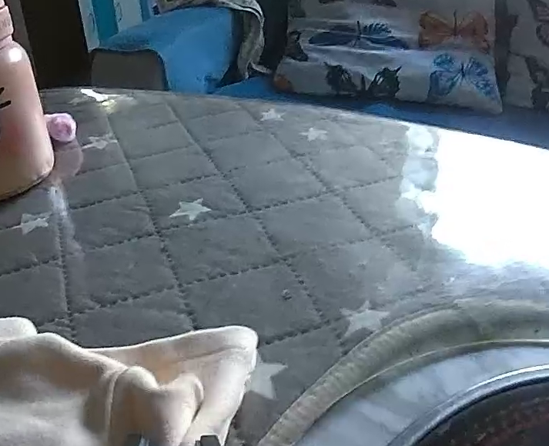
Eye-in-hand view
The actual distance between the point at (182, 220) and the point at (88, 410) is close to 17.7 cm.
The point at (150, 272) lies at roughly 28.8 cm from the camera.
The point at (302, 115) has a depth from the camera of 46.6 cm.
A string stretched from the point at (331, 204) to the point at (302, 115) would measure 14.5 cm.
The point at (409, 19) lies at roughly 149.9 cm from the camera.
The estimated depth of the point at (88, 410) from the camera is 16.5 cm.
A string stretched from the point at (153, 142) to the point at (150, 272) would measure 17.1 cm.
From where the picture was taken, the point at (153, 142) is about 43.1 cm away.
